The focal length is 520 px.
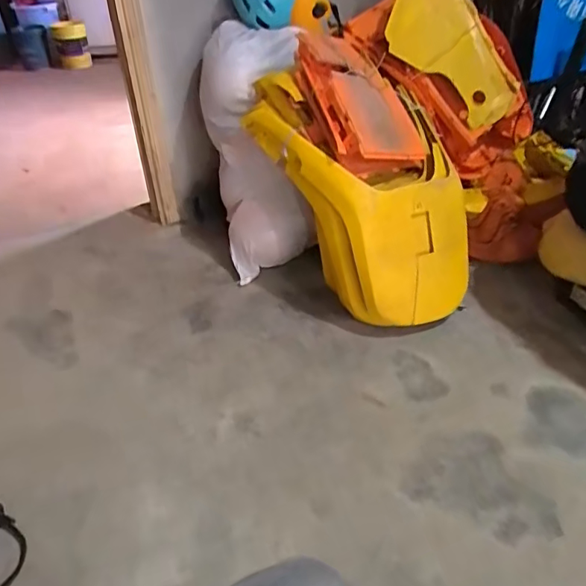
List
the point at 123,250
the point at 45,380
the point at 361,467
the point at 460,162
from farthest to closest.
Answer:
the point at 123,250, the point at 460,162, the point at 45,380, the point at 361,467

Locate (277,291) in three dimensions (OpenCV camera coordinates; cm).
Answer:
(-4.6, -0.4, 154.8)

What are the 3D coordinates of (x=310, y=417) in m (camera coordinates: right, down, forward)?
(0.036, 0.264, 1.120)

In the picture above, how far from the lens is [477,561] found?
88.4 cm

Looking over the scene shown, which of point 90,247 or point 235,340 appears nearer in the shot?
point 235,340

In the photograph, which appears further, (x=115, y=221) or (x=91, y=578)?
(x=115, y=221)

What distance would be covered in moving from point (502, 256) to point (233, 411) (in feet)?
2.971

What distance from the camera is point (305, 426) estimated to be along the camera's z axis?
110.3 centimetres

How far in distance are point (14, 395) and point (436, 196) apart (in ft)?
3.713

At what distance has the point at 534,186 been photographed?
154.7 centimetres

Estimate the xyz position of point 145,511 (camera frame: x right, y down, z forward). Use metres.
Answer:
(-0.259, 0.383, 0.922)

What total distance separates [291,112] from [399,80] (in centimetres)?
39.4

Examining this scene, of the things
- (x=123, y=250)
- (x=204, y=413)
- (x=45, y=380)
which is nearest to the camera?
(x=204, y=413)

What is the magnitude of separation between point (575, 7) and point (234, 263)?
148.6cm

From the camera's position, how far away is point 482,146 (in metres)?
1.644

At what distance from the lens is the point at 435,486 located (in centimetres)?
98.1

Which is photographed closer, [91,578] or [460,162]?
[91,578]

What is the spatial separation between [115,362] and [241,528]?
2.008 ft

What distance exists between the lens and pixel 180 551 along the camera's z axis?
882 millimetres

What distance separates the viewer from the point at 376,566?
0.864 meters

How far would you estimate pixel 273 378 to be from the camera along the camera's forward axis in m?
1.188

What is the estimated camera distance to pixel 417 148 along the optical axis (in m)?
1.353

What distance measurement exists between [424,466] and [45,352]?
0.998 metres
